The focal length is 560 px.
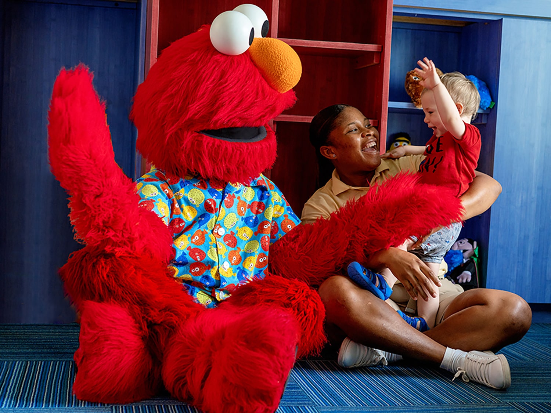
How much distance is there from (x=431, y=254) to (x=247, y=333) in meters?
0.83

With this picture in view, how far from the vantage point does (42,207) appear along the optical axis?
2.27 metres

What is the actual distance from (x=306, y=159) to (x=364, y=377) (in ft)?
3.16

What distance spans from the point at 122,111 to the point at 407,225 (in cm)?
140

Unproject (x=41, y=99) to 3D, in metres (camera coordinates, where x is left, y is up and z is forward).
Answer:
(0.93, 0.43, 2.24)

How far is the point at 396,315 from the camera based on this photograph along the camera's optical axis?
4.74 ft

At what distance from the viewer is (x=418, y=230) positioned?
1.39m

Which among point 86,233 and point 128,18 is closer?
point 86,233

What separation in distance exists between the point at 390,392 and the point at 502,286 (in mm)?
1121

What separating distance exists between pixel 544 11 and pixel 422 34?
51 cm

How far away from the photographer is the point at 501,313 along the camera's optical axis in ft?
4.97

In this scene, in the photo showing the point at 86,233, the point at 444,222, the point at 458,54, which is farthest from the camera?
the point at 458,54

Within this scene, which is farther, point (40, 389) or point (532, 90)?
point (532, 90)

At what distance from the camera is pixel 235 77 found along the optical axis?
4.27 feet

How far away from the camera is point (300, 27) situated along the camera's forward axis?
7.16 ft

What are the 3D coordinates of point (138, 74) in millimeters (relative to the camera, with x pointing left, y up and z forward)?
(527, 508, 2166)

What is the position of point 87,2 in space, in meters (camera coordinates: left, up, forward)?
(0.74, 0.81, 2.23)

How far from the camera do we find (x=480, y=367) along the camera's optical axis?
141 centimetres

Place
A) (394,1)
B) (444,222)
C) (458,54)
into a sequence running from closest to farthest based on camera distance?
(444,222), (394,1), (458,54)

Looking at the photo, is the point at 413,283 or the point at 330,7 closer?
the point at 413,283

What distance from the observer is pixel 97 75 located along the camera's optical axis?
2270 millimetres

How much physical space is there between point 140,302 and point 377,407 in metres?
0.57

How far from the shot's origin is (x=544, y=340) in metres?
1.99
